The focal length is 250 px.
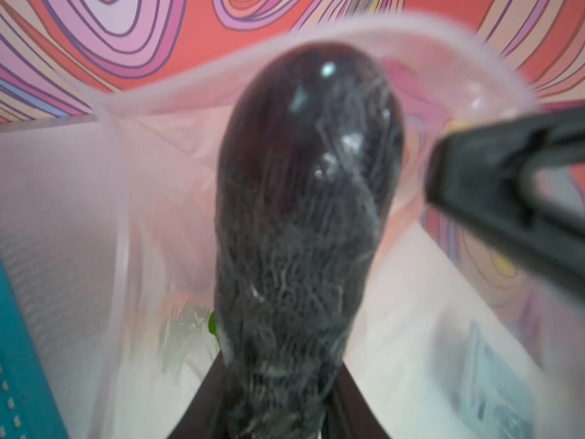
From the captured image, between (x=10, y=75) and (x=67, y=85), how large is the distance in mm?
58

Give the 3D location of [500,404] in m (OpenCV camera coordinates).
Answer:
(0.277, 0.232, 0.354)

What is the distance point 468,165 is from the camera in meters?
0.051

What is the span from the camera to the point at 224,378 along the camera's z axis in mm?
65

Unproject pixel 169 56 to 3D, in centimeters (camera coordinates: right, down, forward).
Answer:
(-20.6, -25.4, 38.9)

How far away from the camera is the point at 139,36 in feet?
1.130

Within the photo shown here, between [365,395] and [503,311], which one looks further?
[503,311]

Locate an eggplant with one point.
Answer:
(305,212)

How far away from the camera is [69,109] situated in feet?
1.162

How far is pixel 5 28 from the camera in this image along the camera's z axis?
26.0 cm

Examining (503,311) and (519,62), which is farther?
(503,311)

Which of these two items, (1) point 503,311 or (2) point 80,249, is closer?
(2) point 80,249

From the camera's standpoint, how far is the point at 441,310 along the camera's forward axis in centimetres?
42.4

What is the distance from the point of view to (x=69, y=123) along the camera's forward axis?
0.346 metres

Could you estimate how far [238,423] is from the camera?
63 mm

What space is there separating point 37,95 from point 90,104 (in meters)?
0.061

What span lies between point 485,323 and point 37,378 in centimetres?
57.8

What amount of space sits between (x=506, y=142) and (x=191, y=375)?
0.979 ft
